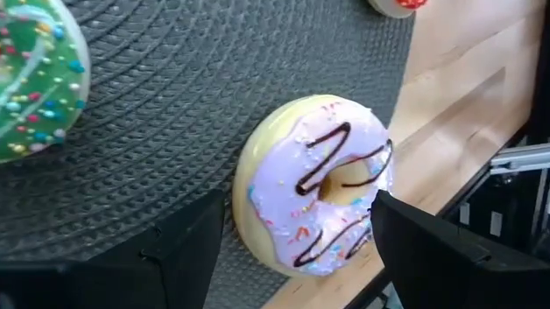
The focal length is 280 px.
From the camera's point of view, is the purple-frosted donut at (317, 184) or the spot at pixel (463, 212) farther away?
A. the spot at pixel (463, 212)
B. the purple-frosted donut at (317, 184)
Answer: A. the spot at pixel (463, 212)
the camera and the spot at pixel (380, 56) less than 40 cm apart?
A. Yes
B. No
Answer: A. Yes
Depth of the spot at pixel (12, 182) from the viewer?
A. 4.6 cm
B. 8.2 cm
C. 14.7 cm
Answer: B. 8.2 cm
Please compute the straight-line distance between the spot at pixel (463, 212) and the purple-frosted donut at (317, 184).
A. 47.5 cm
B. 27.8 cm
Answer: A. 47.5 cm
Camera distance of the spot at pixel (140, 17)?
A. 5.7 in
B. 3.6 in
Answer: B. 3.6 in
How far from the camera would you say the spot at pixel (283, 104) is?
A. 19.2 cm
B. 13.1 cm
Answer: B. 13.1 cm
